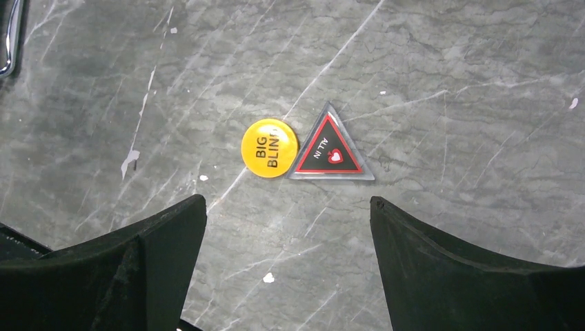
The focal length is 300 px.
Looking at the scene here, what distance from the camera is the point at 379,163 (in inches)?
9.33

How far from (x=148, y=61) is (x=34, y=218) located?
215 mm

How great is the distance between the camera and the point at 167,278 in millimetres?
107

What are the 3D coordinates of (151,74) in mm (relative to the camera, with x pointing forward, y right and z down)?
(287, -141, -87)

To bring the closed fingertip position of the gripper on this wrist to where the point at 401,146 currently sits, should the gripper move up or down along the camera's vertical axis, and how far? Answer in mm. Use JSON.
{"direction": "up", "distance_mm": 32}

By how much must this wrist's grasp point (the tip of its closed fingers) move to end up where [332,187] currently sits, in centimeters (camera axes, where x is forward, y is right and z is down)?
(9.7, 3.4, 0.1)

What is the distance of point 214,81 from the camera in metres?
0.27

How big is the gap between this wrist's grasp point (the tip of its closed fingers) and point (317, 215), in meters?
0.10

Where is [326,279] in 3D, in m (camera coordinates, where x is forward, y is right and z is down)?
(0.247, 0.024, 0.095)

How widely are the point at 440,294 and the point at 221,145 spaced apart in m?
0.23

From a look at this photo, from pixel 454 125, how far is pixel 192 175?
0.22 meters

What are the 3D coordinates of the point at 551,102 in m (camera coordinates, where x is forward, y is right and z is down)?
(0.209, 0.179, -0.044)

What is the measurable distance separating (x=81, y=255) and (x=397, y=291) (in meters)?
0.10

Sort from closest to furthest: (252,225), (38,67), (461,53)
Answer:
(461,53)
(252,225)
(38,67)

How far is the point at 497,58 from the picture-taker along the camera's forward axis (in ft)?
0.71

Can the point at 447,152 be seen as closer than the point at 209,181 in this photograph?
Yes

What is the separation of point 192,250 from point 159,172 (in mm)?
178

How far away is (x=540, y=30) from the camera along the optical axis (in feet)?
0.69

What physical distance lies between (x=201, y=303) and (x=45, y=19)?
339 millimetres

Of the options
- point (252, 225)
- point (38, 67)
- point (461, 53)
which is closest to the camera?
point (461, 53)

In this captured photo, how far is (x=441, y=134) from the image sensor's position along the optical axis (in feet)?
0.74

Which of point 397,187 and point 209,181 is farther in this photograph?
point 209,181

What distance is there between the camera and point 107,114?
0.980 feet

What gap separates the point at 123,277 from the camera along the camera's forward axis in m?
0.08

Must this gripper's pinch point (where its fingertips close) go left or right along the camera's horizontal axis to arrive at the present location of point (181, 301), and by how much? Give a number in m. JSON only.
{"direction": "left", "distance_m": 0.041}

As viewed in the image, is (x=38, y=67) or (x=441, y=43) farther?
(x=38, y=67)

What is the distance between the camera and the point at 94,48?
0.993 feet
